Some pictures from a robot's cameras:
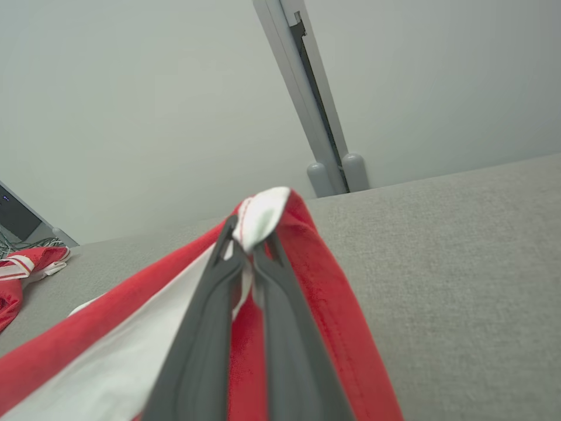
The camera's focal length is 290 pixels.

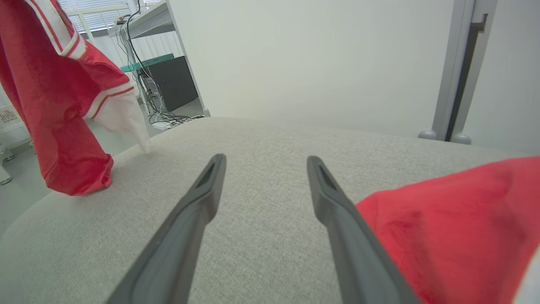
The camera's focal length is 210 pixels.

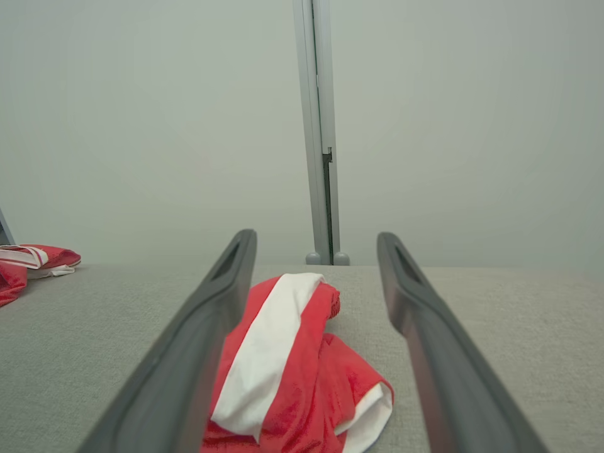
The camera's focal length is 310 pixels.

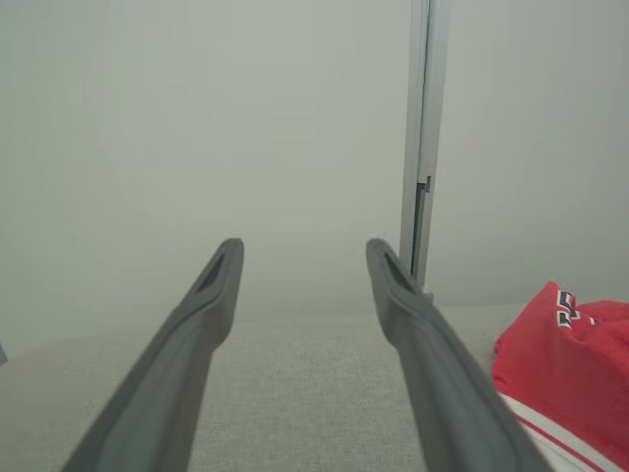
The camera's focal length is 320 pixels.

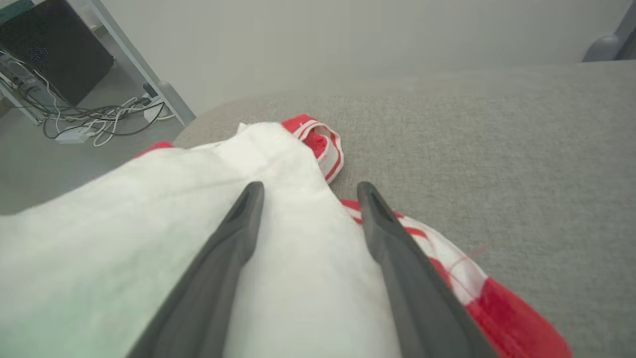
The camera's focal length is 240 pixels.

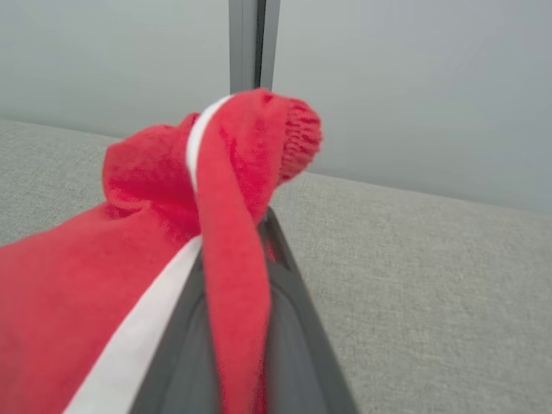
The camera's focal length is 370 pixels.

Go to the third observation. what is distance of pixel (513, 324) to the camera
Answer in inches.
11.9 inches
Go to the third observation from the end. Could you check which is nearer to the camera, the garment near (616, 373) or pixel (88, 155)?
the garment near (616, 373)
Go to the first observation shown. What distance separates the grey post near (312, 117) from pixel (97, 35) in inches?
16.0 inches
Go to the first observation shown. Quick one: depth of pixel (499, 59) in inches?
15.8 inches
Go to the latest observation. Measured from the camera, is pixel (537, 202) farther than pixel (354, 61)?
yes
